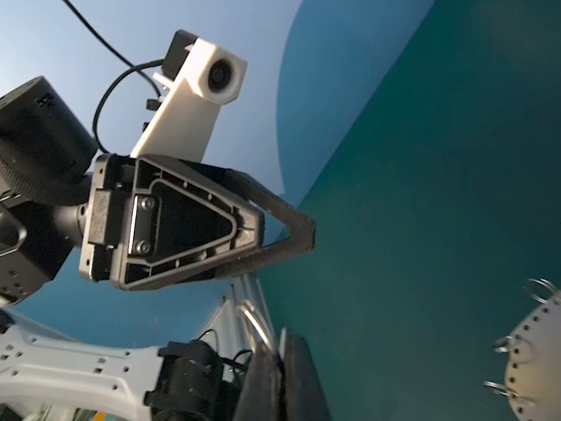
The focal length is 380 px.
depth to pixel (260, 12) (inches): 25
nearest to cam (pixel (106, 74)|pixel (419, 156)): pixel (419, 156)
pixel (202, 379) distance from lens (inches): 18
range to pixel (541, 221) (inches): 13
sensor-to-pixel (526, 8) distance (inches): 18
